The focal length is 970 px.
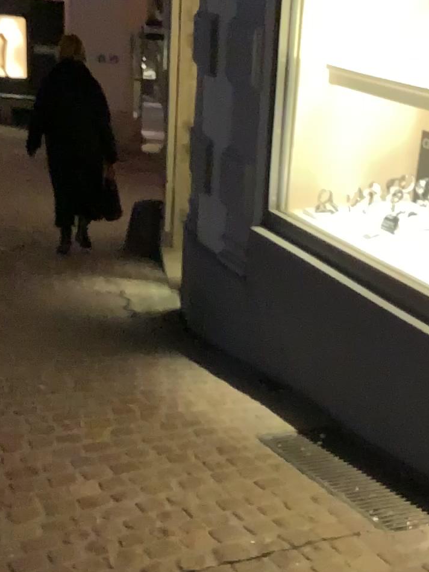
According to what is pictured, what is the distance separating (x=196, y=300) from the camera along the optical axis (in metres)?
4.93

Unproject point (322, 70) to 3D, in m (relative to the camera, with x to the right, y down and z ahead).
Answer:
(0.46, -0.90, 4.15)

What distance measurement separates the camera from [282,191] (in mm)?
4229

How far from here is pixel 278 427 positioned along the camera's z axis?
3.61 meters

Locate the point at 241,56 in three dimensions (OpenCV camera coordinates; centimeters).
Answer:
(12, -99, 433)

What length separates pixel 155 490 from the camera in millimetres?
3014

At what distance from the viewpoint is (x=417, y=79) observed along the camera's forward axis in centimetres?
365

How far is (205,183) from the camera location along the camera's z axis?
15.8 feet

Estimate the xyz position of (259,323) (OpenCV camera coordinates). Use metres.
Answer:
(0.20, 0.16, 4.24)

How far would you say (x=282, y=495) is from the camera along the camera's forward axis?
2.98 meters

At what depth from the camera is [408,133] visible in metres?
4.43

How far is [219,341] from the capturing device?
183 inches
